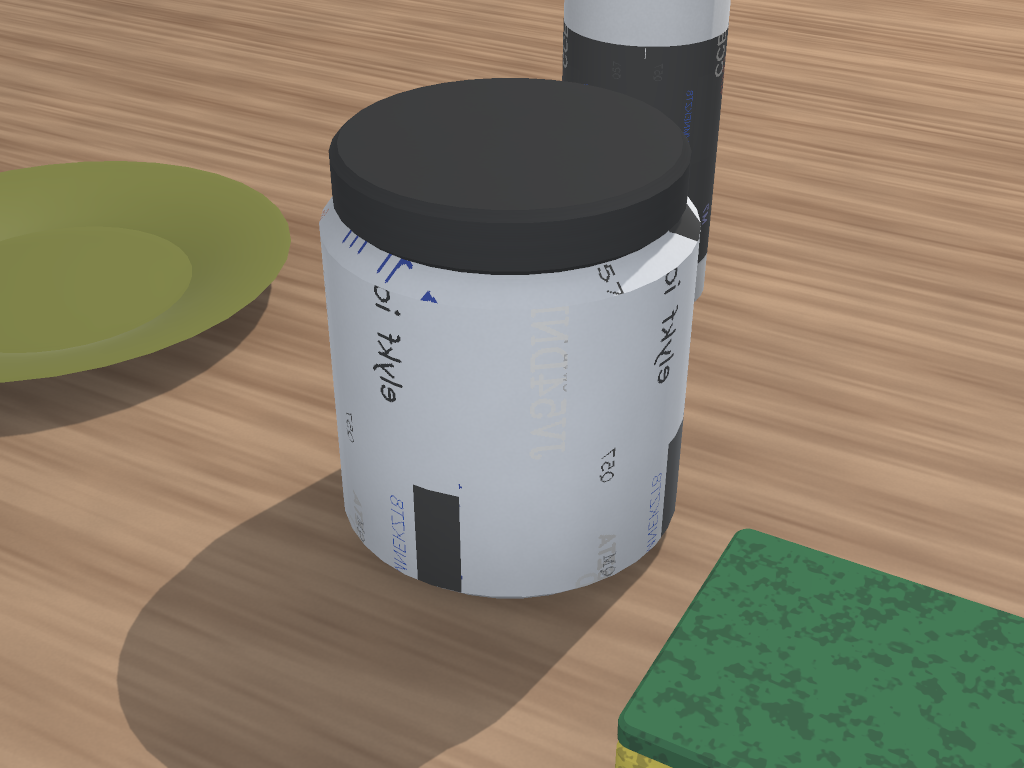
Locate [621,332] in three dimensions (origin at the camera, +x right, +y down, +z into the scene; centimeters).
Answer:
(2.4, -1.1, 27.4)

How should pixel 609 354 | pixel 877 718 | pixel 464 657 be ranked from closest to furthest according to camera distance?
pixel 877 718 → pixel 609 354 → pixel 464 657

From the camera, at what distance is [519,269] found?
0.262m

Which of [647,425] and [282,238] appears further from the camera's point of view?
[282,238]

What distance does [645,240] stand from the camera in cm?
27.2

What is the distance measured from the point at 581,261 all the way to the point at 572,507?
2.44 inches

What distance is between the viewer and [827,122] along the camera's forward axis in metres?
0.582

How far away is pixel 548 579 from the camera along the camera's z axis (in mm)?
305

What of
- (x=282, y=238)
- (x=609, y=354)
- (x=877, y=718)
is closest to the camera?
(x=877, y=718)

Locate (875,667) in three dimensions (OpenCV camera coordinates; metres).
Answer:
(0.069, 0.054, 0.242)

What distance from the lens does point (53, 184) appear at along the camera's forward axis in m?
0.493

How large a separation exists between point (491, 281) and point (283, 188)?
0.910 feet

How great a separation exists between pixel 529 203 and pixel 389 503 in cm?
8.6

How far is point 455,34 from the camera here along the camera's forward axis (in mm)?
690

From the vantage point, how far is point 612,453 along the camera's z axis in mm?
291

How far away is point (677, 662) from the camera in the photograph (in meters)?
0.243

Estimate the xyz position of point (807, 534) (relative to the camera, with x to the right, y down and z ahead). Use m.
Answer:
(0.078, 0.040, 0.336)

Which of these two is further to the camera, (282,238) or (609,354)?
(282,238)

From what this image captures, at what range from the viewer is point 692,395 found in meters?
0.391

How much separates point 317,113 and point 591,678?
1.222 ft

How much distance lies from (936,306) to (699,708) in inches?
9.82

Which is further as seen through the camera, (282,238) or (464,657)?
(282,238)

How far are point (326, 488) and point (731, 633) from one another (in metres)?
0.141
